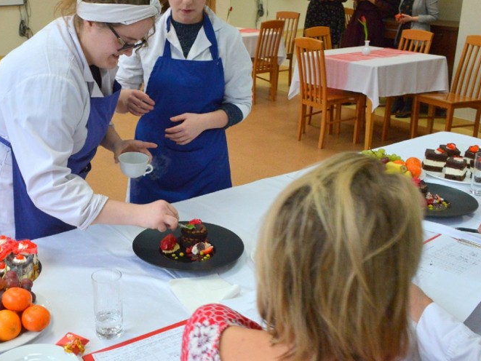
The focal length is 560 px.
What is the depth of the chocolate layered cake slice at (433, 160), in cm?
218.8
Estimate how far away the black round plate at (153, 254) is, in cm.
154.0
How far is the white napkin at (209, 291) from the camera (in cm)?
137.7
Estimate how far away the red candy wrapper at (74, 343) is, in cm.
113.5
